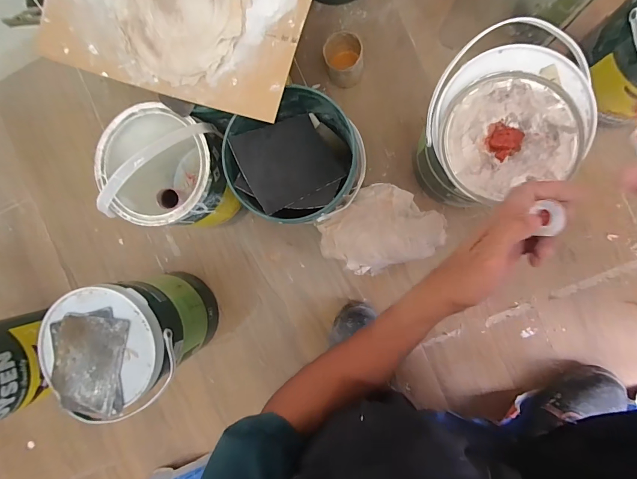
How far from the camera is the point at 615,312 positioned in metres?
0.586

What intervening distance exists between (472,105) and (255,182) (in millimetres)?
273

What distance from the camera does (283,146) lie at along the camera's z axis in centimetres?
48.1

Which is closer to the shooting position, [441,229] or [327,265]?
[441,229]

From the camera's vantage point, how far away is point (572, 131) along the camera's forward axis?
0.385 meters

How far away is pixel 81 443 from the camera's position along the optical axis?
2.200ft

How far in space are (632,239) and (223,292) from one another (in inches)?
27.85

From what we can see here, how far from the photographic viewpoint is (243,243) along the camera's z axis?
0.658 meters

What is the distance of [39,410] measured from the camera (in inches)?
25.84

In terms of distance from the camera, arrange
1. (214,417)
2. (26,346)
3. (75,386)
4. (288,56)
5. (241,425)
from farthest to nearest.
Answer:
(214,417) > (26,346) > (75,386) > (288,56) > (241,425)

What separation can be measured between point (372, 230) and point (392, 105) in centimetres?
25.9

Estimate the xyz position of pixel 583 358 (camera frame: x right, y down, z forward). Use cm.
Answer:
(44.3, 20.0, 58.4)

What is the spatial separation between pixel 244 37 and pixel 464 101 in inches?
10.80

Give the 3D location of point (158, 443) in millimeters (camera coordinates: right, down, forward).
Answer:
(-302, 384, 658)

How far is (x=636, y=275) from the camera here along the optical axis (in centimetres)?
58.1

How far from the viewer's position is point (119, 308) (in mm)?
456

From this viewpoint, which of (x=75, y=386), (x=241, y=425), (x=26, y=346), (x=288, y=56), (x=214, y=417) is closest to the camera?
(x=241, y=425)

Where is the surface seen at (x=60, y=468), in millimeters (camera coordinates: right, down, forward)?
(-510, 453, 692)

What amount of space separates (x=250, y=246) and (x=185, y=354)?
0.707 ft

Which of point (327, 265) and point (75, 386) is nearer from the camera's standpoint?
point (75, 386)

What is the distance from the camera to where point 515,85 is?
15.42 inches

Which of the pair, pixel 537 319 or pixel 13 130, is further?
pixel 13 130

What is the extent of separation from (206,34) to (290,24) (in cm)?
10.6
